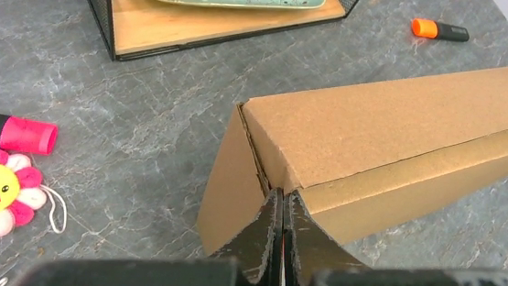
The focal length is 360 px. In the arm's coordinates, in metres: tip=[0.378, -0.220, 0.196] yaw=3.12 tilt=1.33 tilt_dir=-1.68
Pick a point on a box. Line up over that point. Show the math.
Box: at (375, 156)
Where the gripper would land: (284, 198)
Error right in the picture ≈ 0.042 m
Error up in the picture ≈ 0.021 m
Picture right, in the arm's axes = (cos(yaw), sin(yaw)) = (cos(3.12), sin(3.12)) = (-1.000, 0.022)
Picture up, in the arm's axes = (-sin(yaw), cos(yaw)) = (-0.022, -1.000)
Move = error right * picture right + error up * picture up = 0.042 * (-1.000, 0.022) + 0.021 * (-0.022, -1.000) = (-0.042, -0.020) m
Target = tip + move = (0.378, -0.220) + (-0.042, -0.020) = (0.336, -0.240) m
Length of the move = sqrt((-0.042)^2 + (-0.020)^2) = 0.047 m
Lined up before the move (within 0.02 m)? 0.047 >= 0.02, so no
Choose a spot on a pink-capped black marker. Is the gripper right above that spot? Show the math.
Pink-capped black marker: at (25, 136)
Where the gripper would land: (284, 198)
Error right in the picture ≈ -0.156 m
Error up in the picture ≈ 0.084 m
Picture right, in the arm's axes = (cos(yaw), sin(yaw)) = (cos(3.12), sin(3.12)) = (-1.000, 0.022)
Picture up, in the arm's axes = (-sin(yaw), cos(yaw)) = (-0.022, -1.000)
Move = error right * picture right + error up * picture up = -0.156 * (-1.000, 0.022) + 0.084 * (-0.022, -1.000) = (0.154, -0.087) m
Target = tip + move = (0.378, -0.220) + (0.154, -0.087) = (0.532, -0.307) m
Length of the move = sqrt(0.154^2 + (-0.087)^2) = 0.177 m
Lined up (within 0.02 m)? 0.177 >= 0.02, so no
